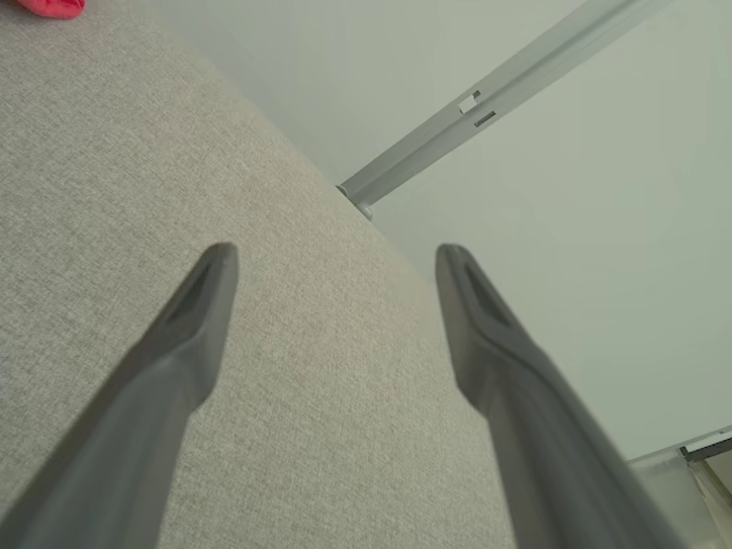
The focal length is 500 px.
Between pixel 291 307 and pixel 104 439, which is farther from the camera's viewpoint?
pixel 291 307

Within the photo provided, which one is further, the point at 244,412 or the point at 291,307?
the point at 291,307

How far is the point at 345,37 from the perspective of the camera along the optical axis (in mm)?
669

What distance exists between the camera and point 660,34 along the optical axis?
67.8cm

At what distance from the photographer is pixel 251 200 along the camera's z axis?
325 millimetres

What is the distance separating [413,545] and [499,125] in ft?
2.084

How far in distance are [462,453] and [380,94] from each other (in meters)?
0.527

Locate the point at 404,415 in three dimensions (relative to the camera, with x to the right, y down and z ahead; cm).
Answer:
(2.6, 9.4, 34.6)

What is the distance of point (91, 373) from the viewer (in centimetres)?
18.5

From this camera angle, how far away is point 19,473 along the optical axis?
0.154 metres

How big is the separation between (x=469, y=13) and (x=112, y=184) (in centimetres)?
58.4

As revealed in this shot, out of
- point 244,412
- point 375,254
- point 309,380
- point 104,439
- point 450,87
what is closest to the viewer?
point 104,439

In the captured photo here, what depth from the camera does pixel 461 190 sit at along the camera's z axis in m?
0.837

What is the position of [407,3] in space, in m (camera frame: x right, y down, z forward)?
(0.058, -0.365, 0.641)

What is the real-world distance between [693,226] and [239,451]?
2.997 feet

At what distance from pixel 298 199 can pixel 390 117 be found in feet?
1.367

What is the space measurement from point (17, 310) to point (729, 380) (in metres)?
1.336

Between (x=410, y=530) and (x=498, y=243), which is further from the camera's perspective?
(x=498, y=243)

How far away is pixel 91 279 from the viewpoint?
20.2cm

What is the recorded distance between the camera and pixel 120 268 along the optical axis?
21.6cm

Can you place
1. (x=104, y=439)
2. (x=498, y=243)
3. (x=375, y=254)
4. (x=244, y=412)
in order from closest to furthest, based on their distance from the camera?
(x=104, y=439)
(x=244, y=412)
(x=375, y=254)
(x=498, y=243)

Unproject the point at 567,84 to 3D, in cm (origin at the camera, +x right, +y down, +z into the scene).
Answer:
(29.4, -27.8, 72.3)

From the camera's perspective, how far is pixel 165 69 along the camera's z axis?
32.5 centimetres
